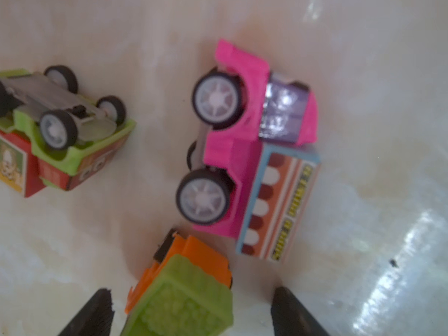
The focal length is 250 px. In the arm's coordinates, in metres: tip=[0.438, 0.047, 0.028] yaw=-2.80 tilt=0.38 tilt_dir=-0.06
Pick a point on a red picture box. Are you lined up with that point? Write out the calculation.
Red picture box: pixel (0, 152)
Where the gripper would land: (188, 300)
Error right in the image ≈ -0.060 m
Error up in the image ≈ 0.053 m
Image right, in the arm's axes = (cos(yaw), sin(yaw)) = (cos(-2.80), sin(-2.80)) = (-0.942, -0.335)
Image up, in the arm's axes = (-sin(yaw), cos(yaw)) = (0.335, -0.942)
Move = error right · image right + error up · image up = -0.060 · (-0.942, -0.335) + 0.053 · (0.335, -0.942) = (0.074, -0.030) m
Target = tip + move = (0.438, 0.047) + (0.074, -0.030) = (0.512, 0.017) m
Length of the move = √(0.074² + (-0.030)²) = 0.080 m
Lined up (within 0.02 m)? 0.080 ≥ 0.02, so no
